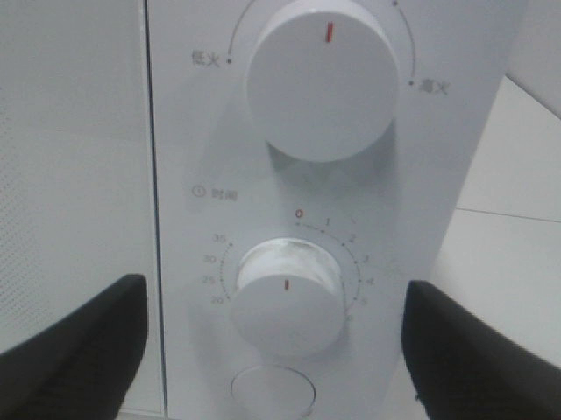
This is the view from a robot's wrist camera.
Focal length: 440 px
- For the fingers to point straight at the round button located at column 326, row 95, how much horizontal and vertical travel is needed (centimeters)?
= right by 1.0, up by 5.8
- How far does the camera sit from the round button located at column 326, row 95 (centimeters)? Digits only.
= 9.9
